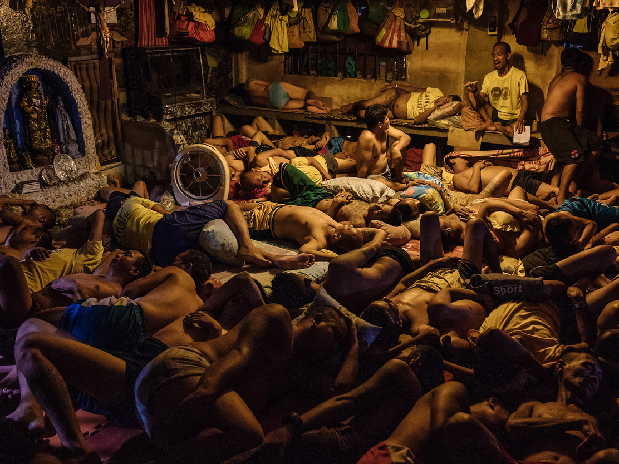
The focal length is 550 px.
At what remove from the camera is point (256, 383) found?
3073mm

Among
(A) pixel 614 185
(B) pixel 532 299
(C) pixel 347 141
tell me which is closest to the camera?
(B) pixel 532 299

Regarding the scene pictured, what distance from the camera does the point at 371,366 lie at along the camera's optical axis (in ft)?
11.1

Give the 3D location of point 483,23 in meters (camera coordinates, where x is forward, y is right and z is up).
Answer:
(8.81, 2.82, 3.37)

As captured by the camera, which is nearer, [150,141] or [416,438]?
[416,438]

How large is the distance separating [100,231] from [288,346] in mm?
2944

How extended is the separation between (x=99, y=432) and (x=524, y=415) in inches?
96.7

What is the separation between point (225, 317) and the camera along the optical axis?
3.81m

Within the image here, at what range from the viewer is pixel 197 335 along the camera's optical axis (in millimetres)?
3518

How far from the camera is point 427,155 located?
831 centimetres

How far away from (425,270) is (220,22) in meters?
8.00

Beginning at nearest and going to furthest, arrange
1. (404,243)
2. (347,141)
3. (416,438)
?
1. (416,438)
2. (404,243)
3. (347,141)

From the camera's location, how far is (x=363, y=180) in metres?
6.86

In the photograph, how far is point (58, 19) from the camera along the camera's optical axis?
23.9ft

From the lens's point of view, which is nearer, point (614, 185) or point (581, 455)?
point (581, 455)

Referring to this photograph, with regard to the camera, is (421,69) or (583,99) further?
(421,69)

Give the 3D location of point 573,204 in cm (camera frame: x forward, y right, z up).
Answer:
(535, 264, 27)

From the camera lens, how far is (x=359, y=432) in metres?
2.84

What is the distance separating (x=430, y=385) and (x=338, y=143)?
592 centimetres

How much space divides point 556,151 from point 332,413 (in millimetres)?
5750

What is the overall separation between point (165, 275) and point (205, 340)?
720 millimetres

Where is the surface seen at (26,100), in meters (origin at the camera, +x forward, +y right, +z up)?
(6.92, -3.48, 1.61)

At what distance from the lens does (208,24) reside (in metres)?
9.78
